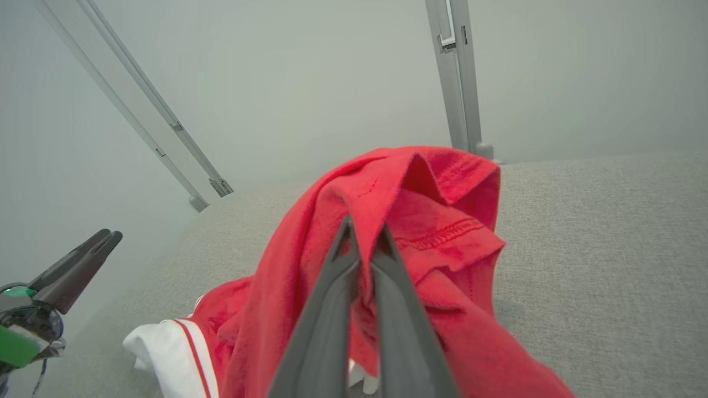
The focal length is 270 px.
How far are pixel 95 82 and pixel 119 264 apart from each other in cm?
59.0

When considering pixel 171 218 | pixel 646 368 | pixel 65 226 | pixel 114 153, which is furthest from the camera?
pixel 171 218

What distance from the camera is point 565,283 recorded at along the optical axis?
0.709ft

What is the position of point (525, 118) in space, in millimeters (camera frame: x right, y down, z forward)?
(374, -173, 579)

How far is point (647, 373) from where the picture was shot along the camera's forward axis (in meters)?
0.156

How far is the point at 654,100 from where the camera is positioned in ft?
1.518

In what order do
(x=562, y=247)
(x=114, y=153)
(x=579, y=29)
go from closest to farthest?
(x=562, y=247), (x=579, y=29), (x=114, y=153)

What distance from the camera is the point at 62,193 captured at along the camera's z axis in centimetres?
75.9

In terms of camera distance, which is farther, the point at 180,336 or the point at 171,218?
the point at 171,218

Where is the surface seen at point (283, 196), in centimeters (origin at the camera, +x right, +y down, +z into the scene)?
(-13.2, -0.4, 52.9)

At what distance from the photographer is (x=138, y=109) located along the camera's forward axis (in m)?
0.930

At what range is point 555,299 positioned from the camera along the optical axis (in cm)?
21.0

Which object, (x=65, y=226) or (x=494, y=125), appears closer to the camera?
(x=494, y=125)

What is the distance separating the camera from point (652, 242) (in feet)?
0.709

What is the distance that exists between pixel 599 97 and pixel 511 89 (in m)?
0.155

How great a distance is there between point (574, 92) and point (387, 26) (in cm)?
39.3

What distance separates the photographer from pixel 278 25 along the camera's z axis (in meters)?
0.658

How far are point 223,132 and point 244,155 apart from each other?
107 millimetres

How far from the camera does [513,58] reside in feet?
1.708

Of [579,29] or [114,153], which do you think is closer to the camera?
[579,29]

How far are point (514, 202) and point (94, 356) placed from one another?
0.602m

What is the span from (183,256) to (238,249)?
0.474 feet

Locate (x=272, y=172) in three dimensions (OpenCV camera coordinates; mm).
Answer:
(-298, -97, 1031)
